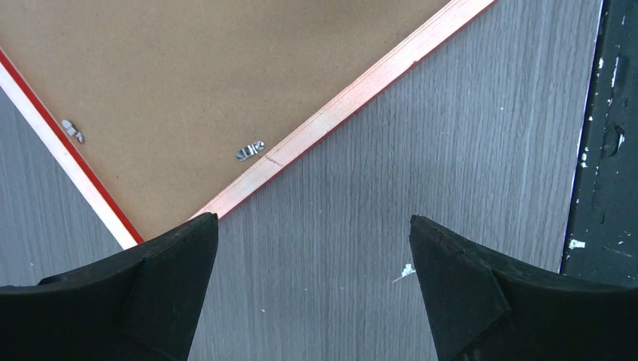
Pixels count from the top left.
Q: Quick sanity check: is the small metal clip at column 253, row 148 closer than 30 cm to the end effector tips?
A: yes
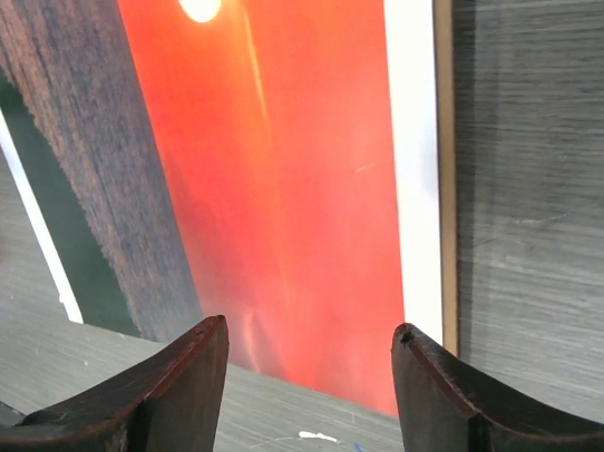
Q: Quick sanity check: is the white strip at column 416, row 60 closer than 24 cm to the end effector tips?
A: yes
